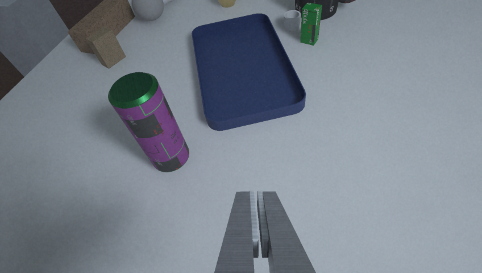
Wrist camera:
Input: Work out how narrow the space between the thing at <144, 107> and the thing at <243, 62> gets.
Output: approximately 0.04 m
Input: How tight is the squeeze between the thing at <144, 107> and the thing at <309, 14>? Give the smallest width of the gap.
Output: approximately 0.29 m
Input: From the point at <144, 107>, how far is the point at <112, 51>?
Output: approximately 0.32 m
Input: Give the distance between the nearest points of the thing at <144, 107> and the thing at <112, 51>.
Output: approximately 0.24 m
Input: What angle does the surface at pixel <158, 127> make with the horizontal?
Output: approximately 90°
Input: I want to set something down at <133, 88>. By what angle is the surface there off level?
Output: approximately 0°
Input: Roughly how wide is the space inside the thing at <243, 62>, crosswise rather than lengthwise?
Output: approximately 0.15 m
